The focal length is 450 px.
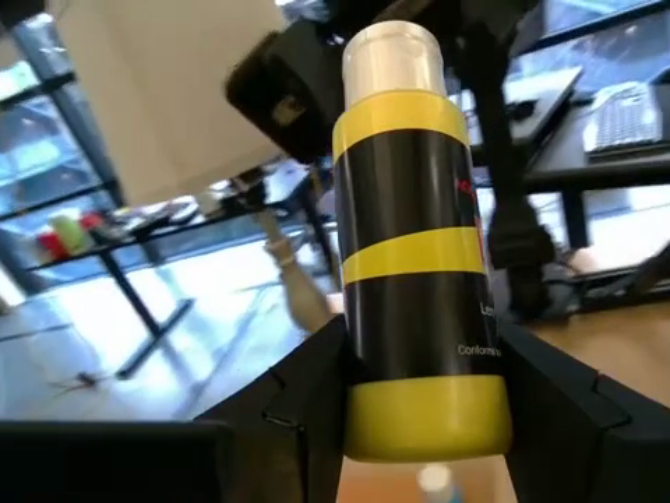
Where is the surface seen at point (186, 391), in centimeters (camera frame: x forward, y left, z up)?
(239.0, 76.0, -72.4)

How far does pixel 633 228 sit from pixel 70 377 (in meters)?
3.45

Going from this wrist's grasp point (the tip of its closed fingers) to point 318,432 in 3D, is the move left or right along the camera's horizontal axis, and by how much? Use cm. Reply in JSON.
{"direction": "left", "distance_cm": 2.2}

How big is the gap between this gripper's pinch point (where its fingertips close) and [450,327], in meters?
0.03

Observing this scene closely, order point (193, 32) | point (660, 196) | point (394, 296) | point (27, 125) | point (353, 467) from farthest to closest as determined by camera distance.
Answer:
1. point (27, 125)
2. point (660, 196)
3. point (353, 467)
4. point (193, 32)
5. point (394, 296)

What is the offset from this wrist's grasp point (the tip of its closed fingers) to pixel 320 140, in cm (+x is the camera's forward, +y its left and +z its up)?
(14.6, 2.8, 8.2)

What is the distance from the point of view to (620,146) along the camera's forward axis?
0.86 m

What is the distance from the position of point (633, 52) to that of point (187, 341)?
3459 mm

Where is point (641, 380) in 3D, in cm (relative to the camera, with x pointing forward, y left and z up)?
(49.0, -35.6, -15.0)

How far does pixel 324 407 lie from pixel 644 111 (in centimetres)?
120.1

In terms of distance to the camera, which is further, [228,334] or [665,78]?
[228,334]

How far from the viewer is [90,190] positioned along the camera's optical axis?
3.97 metres

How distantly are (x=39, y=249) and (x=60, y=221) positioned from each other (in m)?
0.22

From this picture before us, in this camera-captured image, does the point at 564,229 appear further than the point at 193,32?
Yes

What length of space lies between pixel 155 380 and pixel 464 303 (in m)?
2.80

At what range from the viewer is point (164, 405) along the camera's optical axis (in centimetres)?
235.9

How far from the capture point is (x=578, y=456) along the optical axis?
0.197 ft

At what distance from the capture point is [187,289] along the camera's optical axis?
3625mm

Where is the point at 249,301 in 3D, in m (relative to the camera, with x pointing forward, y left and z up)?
(3.084, 0.566, -0.332)

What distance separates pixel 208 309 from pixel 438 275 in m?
3.25

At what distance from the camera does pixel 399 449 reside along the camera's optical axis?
0.254 feet

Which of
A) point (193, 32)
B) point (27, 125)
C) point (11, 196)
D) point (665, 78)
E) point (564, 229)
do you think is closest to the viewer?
point (193, 32)

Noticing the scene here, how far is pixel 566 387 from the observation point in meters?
0.07

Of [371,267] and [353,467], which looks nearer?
[371,267]

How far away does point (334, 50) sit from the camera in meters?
0.20

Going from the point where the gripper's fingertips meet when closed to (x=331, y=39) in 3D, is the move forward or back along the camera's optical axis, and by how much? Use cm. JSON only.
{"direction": "forward", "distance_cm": 10.4}

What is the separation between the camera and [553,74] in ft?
4.41
